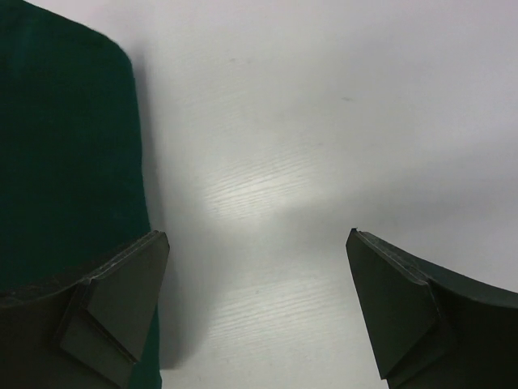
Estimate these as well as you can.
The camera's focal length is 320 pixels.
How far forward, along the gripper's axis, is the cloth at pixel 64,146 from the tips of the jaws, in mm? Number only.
111
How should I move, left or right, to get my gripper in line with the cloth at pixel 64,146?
left
